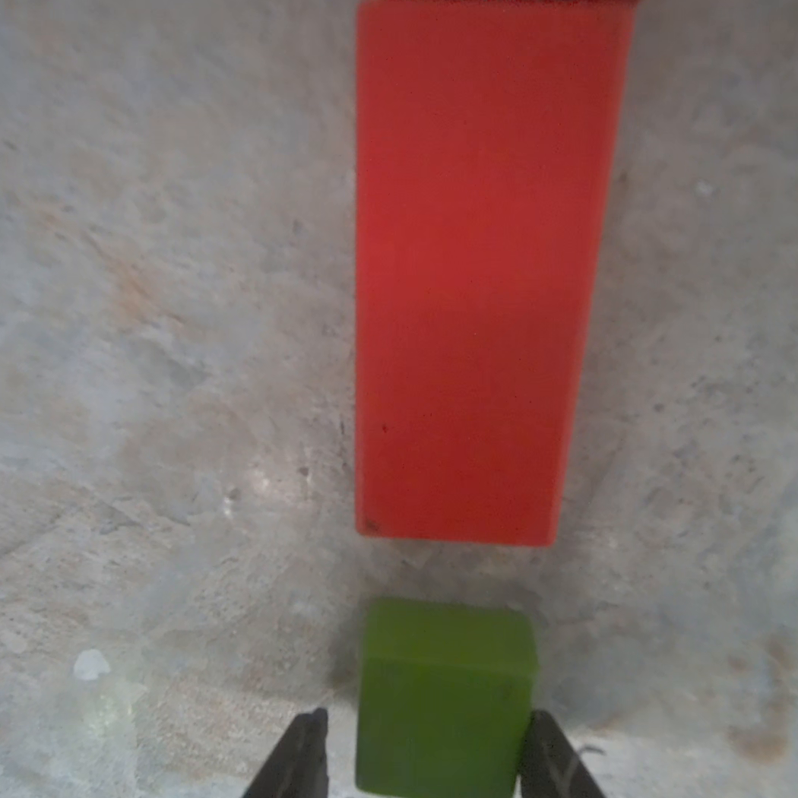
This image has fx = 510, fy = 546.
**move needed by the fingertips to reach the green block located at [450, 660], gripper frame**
I'd say 0.2 in right, 0.7 in up and 0.1 in back.

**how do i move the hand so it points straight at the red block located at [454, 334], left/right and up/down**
0.1 in right and 2.8 in up, then it's aligned.

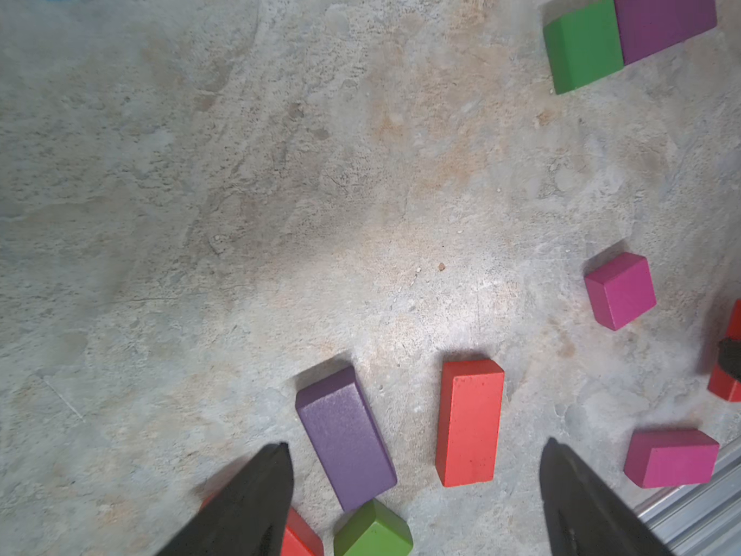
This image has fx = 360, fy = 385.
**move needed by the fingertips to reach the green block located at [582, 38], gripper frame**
I'd say 2.9 in right, 3.7 in up and 4.8 in forward.

